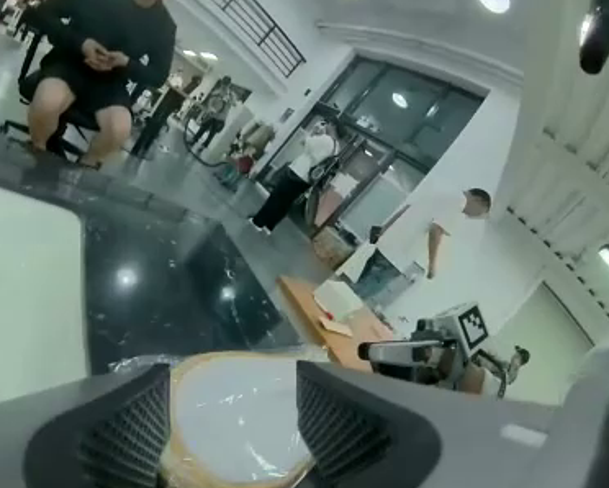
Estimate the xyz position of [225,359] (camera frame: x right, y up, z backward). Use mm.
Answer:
(-58, -90, -173)

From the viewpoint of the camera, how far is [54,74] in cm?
51.5

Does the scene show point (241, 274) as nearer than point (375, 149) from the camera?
Yes

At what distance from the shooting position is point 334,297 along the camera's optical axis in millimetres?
933

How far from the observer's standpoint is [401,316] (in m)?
3.931

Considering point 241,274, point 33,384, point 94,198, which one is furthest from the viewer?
point 241,274

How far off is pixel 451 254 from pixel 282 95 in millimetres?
5638

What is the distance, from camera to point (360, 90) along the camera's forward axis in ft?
18.519

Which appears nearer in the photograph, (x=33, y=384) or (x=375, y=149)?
(x=33, y=384)

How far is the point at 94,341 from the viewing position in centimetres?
13.2

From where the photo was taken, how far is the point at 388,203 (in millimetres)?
4881

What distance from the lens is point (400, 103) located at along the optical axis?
5.164 meters

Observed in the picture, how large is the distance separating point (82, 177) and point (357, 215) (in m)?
5.062

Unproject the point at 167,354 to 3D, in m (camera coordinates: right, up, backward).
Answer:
(-0.114, -0.099, -0.182)

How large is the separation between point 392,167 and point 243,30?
4746mm

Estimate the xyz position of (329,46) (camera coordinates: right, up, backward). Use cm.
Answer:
(97.7, 534.3, -590.1)

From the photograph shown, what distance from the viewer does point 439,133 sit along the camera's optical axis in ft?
15.373

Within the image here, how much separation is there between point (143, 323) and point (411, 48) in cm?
683.9

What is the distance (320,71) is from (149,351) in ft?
24.245

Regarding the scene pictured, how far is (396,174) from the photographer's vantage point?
4917 millimetres

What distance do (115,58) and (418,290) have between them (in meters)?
4.375

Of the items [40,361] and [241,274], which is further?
[241,274]

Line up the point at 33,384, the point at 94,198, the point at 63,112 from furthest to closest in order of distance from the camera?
the point at 63,112, the point at 94,198, the point at 33,384
